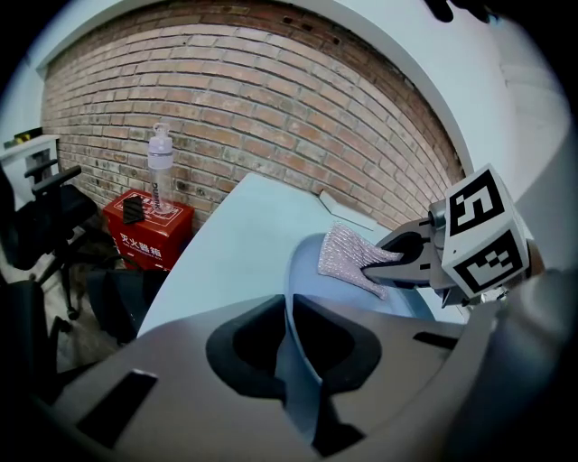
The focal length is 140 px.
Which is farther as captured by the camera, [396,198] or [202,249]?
[396,198]

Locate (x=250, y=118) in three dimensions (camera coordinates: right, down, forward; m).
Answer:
(-0.127, -0.378, 0.390)

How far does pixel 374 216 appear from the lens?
2.147ft

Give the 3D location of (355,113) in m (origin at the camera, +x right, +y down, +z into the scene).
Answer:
(0.262, -0.439, 0.398)

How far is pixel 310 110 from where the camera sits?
1.283 feet

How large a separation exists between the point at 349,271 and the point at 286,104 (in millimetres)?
534

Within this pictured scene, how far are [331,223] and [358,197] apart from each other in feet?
1.068

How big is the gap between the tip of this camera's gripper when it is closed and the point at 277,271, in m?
0.054

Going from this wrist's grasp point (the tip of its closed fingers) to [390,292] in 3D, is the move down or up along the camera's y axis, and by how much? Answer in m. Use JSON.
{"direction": "down", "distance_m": 0.053}

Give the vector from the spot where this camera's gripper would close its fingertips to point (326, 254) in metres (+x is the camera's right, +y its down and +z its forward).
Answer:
(0.045, -0.017, 0.069)

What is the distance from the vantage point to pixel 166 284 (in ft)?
0.292

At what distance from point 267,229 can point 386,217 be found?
0.741m

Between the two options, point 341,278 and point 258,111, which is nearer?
point 341,278

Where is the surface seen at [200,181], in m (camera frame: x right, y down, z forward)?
(-0.354, -0.185, 0.483)

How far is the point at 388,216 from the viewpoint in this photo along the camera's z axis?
2.188ft

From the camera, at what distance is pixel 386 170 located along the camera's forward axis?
0.530 metres

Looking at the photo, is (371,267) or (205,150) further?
(205,150)

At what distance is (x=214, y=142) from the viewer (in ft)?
1.360

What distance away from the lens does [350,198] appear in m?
0.591

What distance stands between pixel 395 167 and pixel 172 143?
975 mm

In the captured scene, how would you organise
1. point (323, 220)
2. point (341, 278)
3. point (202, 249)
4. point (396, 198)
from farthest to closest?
point (396, 198)
point (323, 220)
point (341, 278)
point (202, 249)

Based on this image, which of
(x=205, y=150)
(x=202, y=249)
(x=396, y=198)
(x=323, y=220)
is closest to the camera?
(x=202, y=249)

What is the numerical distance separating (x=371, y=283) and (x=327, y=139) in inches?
19.80

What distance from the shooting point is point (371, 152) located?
48.4 centimetres

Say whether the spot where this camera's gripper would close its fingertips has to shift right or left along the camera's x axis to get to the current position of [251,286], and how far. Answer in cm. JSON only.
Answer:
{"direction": "left", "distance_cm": 4.5}

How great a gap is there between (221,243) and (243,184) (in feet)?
0.787

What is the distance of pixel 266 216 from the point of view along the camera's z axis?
26.1 centimetres
